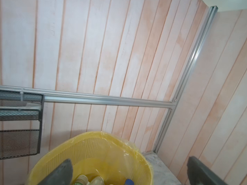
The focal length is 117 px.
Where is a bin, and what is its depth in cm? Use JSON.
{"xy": [96, 147], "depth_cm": 41.7}
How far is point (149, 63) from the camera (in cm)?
62.3
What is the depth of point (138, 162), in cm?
36.6
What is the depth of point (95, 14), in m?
0.422
